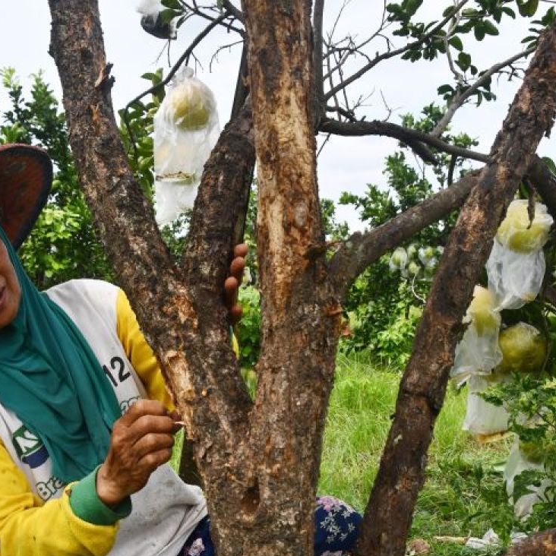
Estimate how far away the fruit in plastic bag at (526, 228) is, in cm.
175.6
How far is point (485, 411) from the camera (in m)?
2.049
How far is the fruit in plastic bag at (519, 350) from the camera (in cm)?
186.7
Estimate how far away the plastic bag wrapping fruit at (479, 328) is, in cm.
186.2
